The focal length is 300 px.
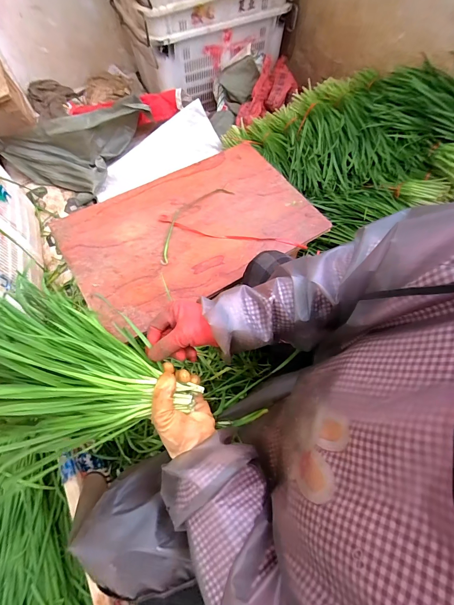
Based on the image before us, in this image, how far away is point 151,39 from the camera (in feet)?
4.094

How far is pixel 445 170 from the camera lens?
3.083ft

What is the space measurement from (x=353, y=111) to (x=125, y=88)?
4.094ft

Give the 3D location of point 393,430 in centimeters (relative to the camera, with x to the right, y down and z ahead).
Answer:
(12.4, 9.5, 22.3)

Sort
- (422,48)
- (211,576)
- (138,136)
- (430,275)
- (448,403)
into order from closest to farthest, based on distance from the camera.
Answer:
(448,403) < (430,275) < (211,576) < (422,48) < (138,136)

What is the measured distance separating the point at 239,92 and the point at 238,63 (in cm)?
10.4

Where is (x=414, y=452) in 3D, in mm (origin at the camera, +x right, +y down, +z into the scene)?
(128, 103, 207)

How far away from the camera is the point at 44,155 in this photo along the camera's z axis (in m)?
1.295

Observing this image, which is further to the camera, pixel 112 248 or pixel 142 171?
pixel 142 171

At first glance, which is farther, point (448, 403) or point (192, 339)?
point (192, 339)

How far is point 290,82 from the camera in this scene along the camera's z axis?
1414mm

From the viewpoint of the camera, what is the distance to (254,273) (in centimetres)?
59.6

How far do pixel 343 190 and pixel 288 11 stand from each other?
1026mm

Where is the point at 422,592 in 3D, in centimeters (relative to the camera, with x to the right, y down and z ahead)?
(11.3, 16.8, 17.4)

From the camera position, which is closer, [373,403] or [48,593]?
[373,403]

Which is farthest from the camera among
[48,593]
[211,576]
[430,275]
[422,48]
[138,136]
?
[138,136]

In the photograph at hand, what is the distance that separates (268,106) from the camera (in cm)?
138.9

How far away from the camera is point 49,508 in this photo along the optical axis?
24.89 inches

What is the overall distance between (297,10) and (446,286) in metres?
1.758

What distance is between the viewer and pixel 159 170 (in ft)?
4.490

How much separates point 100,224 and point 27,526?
66.0 centimetres

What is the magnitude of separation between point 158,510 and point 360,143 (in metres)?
1.146

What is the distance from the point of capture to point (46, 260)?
1158 millimetres
